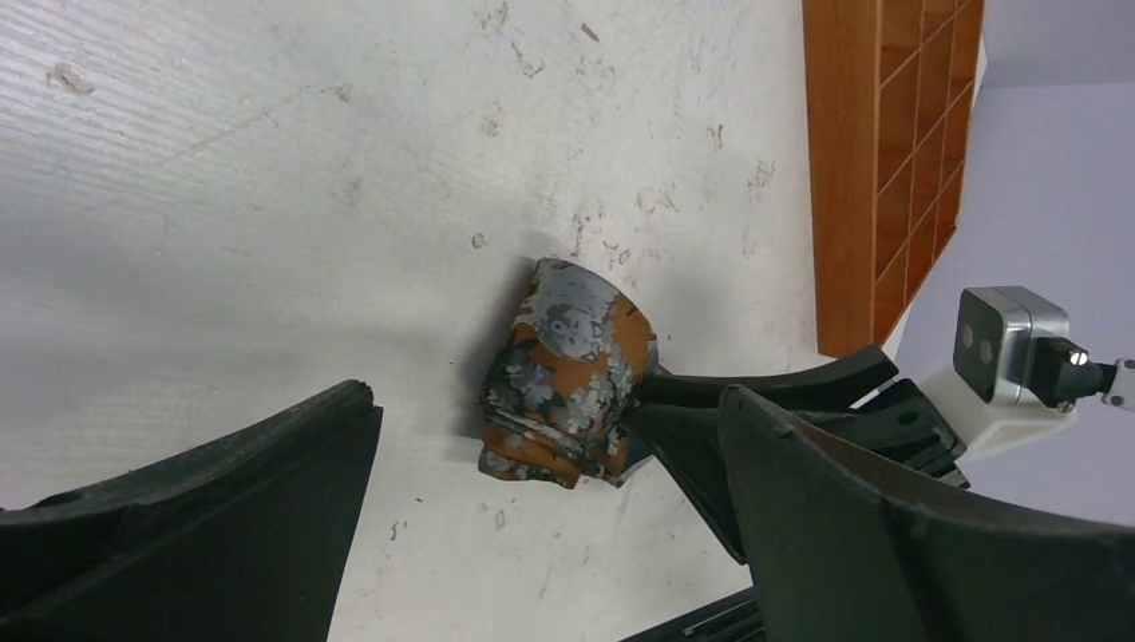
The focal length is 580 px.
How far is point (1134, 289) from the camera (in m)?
0.685
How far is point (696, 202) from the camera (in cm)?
35.6
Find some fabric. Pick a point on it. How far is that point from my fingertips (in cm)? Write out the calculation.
Where the fingertips would meet: pixel (544, 394), depth ≈ 14.9 cm
Fabric: pixel (577, 357), depth ≈ 23.7 cm
Forward = object depth - fingertip depth = 23.7 - 14.9 = 8.8 cm
Right of the fingertips ≈ 1.1 cm
Down from the fingertips ≈ -0.5 cm
Total distance = sqrt(forward^2 + right^2 + down^2) = sqrt(8.8^2 + 1.1^2 + (-0.5)^2) = 8.9 cm
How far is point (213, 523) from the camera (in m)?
0.081
